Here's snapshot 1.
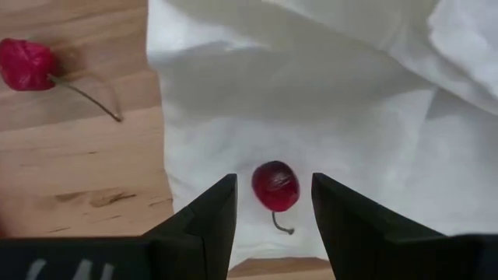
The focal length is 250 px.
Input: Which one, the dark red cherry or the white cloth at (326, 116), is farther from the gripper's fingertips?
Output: the white cloth
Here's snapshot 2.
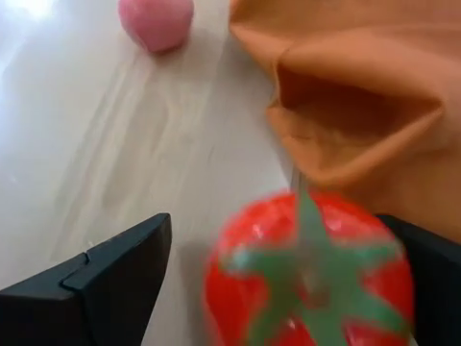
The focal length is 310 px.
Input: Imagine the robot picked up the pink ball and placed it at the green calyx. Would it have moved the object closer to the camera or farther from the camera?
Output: closer
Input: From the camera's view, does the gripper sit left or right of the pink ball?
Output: right
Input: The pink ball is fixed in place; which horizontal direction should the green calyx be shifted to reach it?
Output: left
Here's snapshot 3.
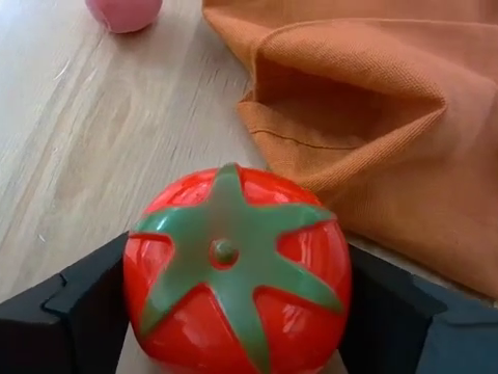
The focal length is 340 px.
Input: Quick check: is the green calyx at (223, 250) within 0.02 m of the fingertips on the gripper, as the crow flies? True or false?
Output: false
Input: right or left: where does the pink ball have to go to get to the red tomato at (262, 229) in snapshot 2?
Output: right
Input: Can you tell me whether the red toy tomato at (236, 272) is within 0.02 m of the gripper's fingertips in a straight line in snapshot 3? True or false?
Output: false
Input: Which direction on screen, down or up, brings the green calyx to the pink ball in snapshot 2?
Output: up
